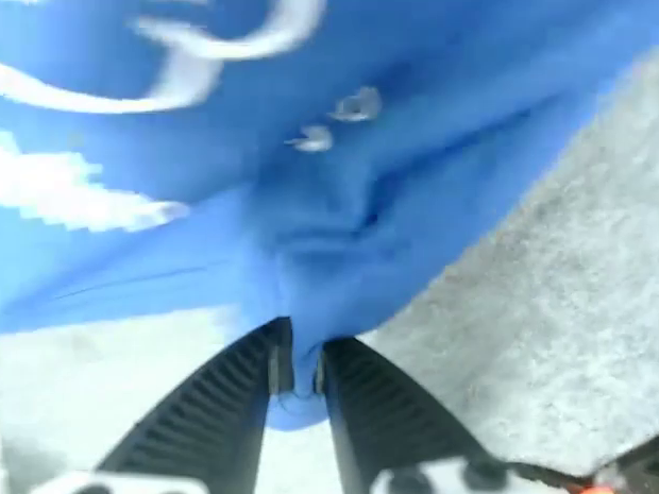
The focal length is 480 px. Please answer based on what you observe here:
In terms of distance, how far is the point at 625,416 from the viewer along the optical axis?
21.8 cm

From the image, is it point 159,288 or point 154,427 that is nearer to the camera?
point 154,427

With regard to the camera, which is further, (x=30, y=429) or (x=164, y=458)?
(x=30, y=429)

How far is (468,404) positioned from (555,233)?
85mm

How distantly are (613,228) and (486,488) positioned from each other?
14.3cm

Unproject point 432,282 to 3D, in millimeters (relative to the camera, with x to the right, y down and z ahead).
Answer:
(40, 14, 189)

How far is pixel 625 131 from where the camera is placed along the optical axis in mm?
165

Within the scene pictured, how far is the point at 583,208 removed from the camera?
0.18m

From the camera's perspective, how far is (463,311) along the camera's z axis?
0.20 metres

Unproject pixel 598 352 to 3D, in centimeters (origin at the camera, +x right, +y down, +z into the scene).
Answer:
(11.3, 4.4, 20.4)

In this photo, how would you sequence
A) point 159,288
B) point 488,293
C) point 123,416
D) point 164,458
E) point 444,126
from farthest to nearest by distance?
point 123,416
point 488,293
point 159,288
point 444,126
point 164,458

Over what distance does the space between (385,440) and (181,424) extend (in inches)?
1.50

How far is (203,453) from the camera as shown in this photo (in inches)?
3.30

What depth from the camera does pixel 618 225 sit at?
0.18 metres

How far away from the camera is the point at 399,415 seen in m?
0.09

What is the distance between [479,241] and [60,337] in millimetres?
173

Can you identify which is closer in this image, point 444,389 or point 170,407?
point 170,407

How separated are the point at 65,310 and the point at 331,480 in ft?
0.46

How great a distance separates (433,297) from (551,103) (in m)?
0.08

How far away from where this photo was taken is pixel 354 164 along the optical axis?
0.15 metres

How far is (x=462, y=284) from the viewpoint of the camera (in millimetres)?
190

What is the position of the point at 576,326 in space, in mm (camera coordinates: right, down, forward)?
(101, 33, 199)

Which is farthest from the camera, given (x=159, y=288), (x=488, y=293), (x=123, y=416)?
(x=123, y=416)
